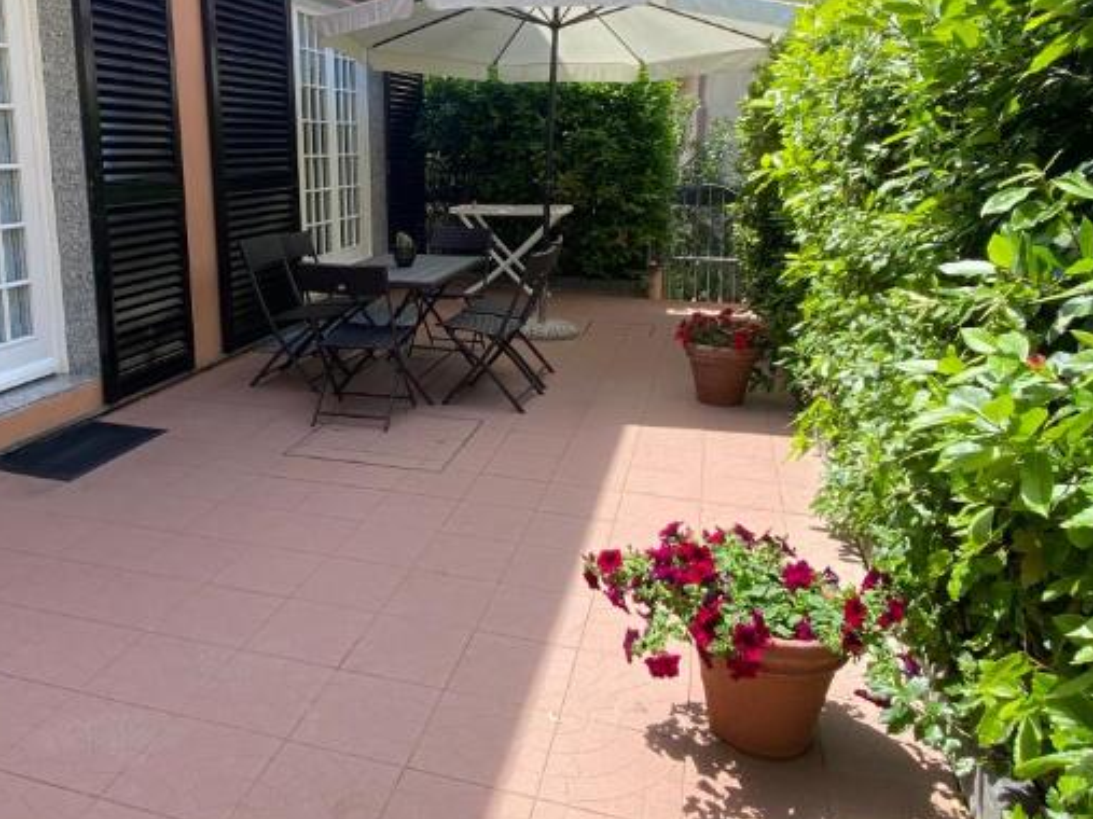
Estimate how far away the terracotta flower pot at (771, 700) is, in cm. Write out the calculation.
Edges: (700, 667), (843, 667)
Real size ≈ 34.5 cm
Size in pixels = 843 - 700 = 143 px
Focal length ≈ 920 px
Distance from the camera = focal length · real size / size in pixels = 920 · 34.5 / 143 = 222.0 cm
